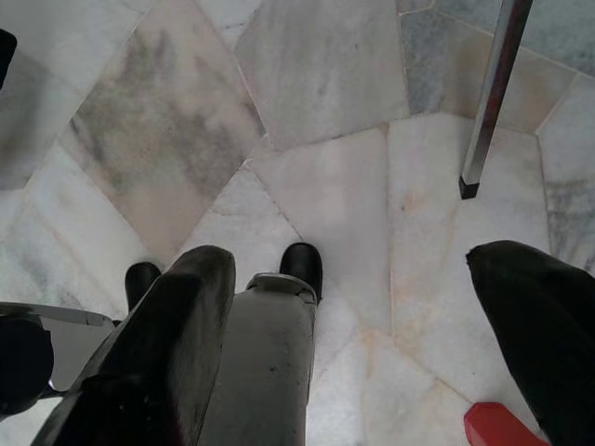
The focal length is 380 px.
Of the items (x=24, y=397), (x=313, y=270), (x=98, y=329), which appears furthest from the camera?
(x=313, y=270)

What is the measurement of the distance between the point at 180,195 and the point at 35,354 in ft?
1.147

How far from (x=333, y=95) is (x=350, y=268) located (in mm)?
289

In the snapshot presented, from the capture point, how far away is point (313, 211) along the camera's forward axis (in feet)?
2.048

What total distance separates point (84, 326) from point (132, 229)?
0.276 metres

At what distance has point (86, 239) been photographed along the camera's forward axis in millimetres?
660

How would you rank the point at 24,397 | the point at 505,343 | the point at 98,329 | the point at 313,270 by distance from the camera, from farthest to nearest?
1. the point at 313,270
2. the point at 98,329
3. the point at 24,397
4. the point at 505,343

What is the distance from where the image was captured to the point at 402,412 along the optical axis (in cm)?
61.1

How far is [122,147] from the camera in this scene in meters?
0.655

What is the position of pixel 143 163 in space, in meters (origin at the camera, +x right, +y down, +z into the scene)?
(-0.271, -0.098, 0.651)

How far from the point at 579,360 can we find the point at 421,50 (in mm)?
636

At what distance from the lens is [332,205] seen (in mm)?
622

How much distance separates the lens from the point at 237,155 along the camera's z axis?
63.5cm

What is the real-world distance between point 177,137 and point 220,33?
0.193m

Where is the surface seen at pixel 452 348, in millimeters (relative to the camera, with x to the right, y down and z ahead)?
(246, 209, 603)

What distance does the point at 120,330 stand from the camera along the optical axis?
2.42 inches

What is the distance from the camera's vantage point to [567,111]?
1.953ft

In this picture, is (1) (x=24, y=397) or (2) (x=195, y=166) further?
(2) (x=195, y=166)

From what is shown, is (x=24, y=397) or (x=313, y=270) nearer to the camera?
(x=24, y=397)

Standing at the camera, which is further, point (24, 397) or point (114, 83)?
point (114, 83)

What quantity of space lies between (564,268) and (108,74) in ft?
2.470

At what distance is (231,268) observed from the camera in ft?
0.330

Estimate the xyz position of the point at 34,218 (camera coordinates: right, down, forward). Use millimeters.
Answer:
(-478, -1, 672)
